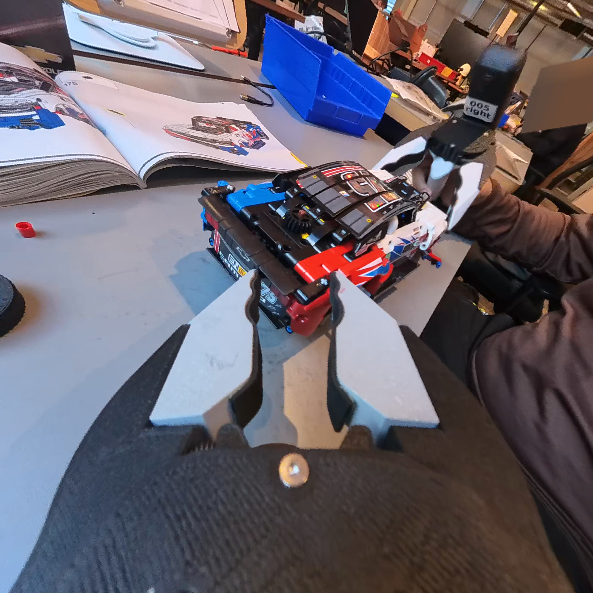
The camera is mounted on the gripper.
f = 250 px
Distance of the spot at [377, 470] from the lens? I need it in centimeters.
roughly 5.0 cm
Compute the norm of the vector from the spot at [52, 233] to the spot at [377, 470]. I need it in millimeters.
roughly 244 mm
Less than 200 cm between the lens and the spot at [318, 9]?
no
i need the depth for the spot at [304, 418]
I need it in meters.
roughly 0.166 m
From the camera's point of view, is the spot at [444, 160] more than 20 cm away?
yes
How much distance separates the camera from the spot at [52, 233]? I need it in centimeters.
roughly 17.9 cm
